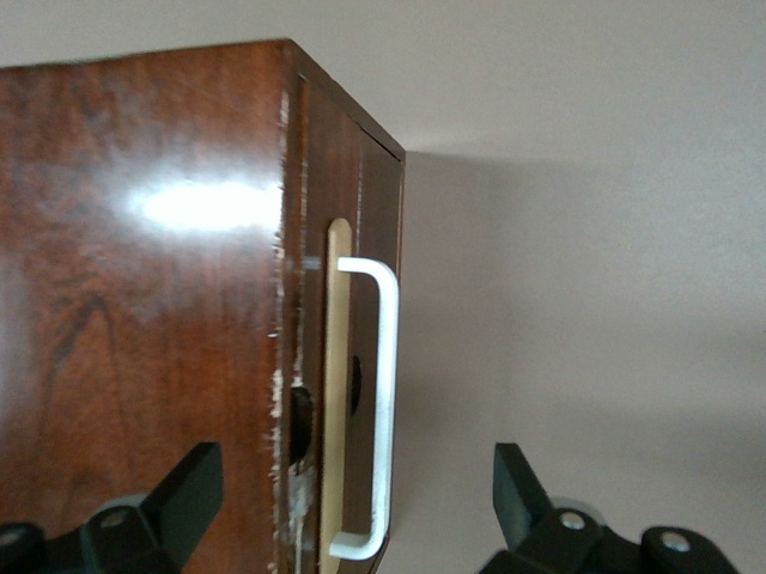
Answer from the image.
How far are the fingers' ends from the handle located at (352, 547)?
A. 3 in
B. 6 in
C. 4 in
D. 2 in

C

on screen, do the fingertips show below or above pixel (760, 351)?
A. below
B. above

A

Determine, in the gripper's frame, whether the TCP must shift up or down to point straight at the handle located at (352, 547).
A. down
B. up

A

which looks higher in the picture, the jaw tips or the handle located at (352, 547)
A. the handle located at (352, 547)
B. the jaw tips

B

